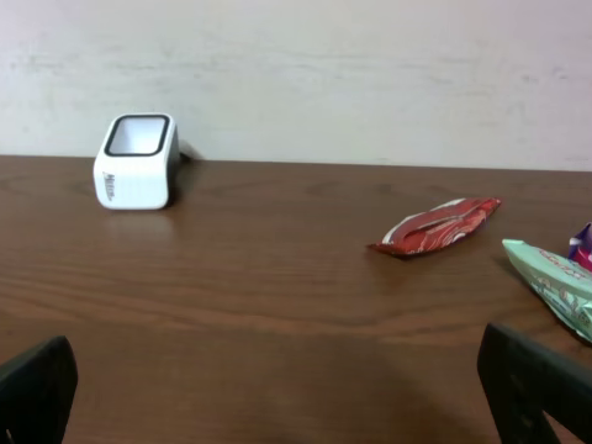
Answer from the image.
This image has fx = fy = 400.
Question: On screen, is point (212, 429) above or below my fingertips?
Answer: below

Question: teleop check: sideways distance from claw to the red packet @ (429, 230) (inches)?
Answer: 6 to the right

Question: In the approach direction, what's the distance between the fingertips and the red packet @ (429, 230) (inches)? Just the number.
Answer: 12

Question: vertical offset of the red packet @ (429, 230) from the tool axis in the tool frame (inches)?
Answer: 4 down

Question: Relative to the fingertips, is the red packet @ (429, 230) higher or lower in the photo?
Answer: higher

